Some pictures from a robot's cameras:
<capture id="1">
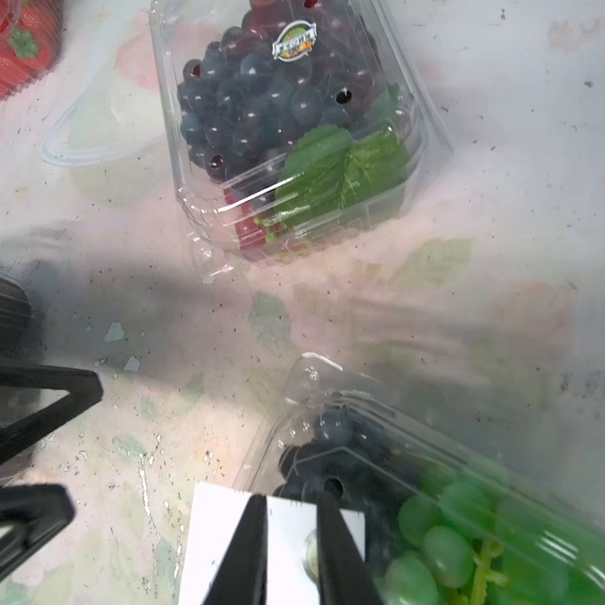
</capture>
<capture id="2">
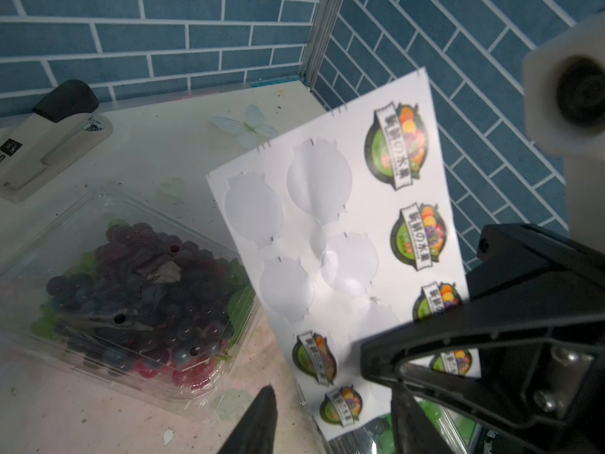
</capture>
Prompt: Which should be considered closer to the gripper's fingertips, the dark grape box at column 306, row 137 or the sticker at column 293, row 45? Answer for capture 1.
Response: the dark grape box

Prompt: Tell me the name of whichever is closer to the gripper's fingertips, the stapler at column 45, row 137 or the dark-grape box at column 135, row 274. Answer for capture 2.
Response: the dark-grape box

